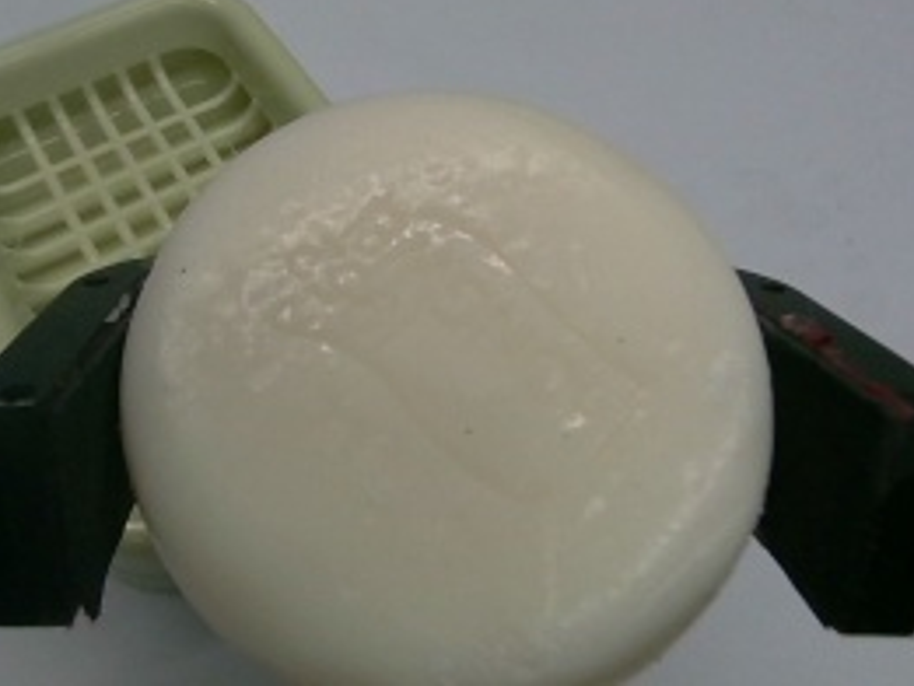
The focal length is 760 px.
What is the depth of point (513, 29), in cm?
22.7
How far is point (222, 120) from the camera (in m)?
0.189
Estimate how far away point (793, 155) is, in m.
0.207
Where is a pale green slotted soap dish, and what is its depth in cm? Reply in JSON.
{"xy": [71, 134], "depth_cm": 18.0}
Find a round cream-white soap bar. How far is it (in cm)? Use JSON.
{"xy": [446, 376], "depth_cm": 6.8}
